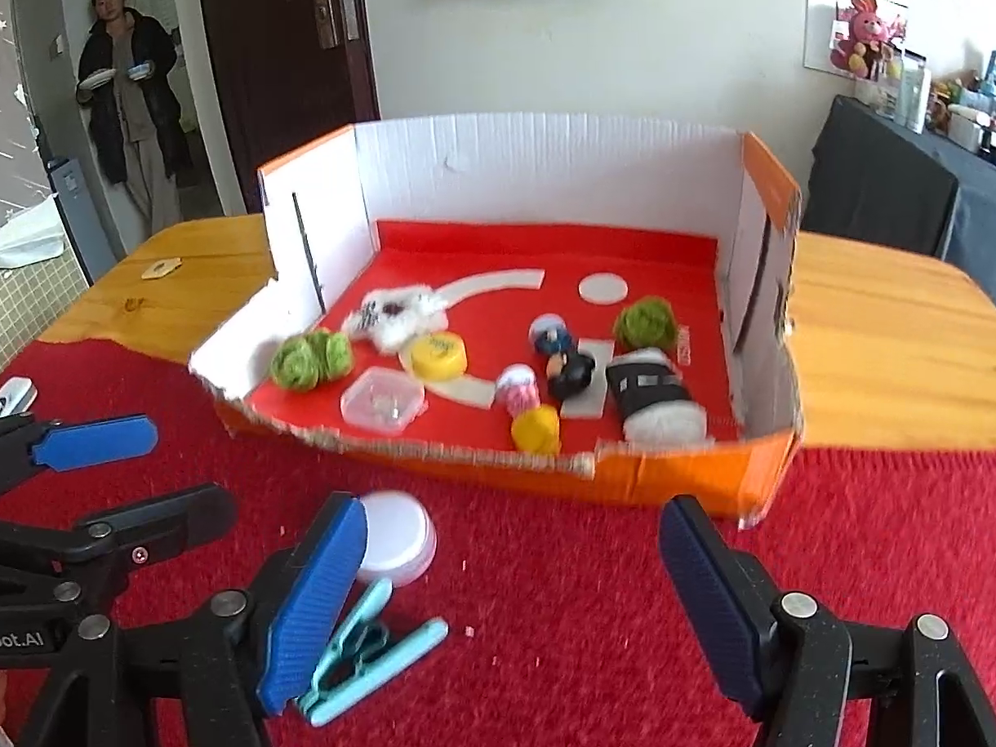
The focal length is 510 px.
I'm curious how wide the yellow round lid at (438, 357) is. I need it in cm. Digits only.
3.4

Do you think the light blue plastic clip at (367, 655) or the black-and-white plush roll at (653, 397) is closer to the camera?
light blue plastic clip

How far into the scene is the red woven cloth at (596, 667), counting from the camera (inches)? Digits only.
5.9

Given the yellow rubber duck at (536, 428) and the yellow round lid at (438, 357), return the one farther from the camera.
yellow round lid

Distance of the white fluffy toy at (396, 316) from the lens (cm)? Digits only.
29.2

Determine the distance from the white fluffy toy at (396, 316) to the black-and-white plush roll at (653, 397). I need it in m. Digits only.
0.159

